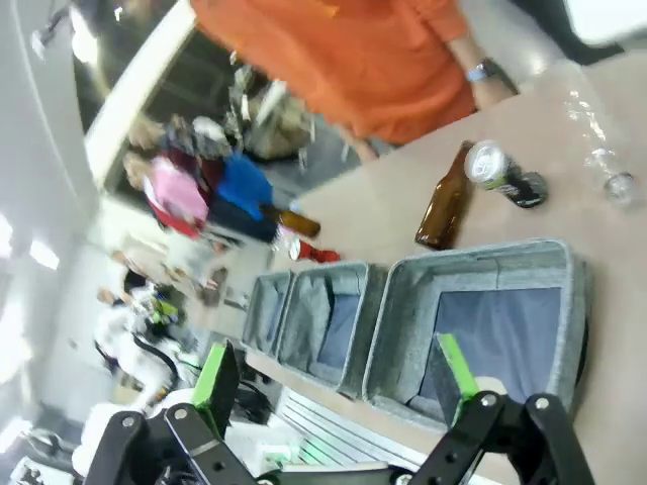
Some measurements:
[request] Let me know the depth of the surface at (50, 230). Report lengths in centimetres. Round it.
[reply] The camera is 337cm from the surface at (50, 230).
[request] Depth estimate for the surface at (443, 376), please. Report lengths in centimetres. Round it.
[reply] It's about 12cm away.
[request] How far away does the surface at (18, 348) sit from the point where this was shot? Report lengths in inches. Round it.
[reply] Looks like 114in.
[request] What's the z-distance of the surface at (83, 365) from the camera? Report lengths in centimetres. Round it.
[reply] Somewhere near 464cm.
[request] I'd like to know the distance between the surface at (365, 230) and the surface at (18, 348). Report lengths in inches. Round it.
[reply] It comes to 164in.
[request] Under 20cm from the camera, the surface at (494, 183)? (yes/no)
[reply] No
